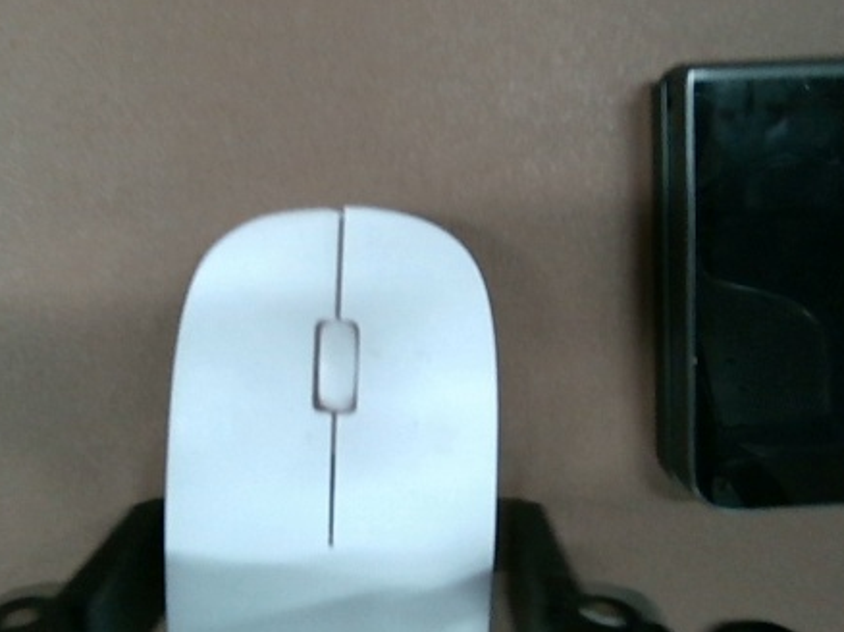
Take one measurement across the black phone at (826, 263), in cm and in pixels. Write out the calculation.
Physical size ≈ 8.1 cm
Edge pixels: (824, 60), (829, 501)
Size in pixels = sqrt((829 - 824)^2 + (501 - 60)^2) = 441 px
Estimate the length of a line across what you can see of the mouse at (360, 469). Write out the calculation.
Physical size ≈ 5.5 cm
Edge pixels: (166, 469), (496, 469)
Size in pixels = 496 - 166 = 330 px
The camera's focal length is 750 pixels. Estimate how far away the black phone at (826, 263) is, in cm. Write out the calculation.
Distance = focal length * physical size / size in pixels = 750 * 8.1 / 441 = 13.8 cm
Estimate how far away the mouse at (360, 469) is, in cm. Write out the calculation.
Distance = focal length * physical size / size in pixels = 750 * 5.5 / 330 = 12.5 cm
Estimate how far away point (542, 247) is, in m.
0.146
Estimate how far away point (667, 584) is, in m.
0.151
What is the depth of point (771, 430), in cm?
13.6
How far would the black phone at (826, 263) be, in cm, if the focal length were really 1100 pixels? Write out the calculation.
Distance = focal length * physical size / size in pixels = 1100 * 8.1 / 441 = 20.2 cm
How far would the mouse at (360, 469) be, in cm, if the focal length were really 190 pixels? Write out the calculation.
Distance = focal length * physical size / size in pixels = 190 * 5.5 / 330 = 3.2 cm
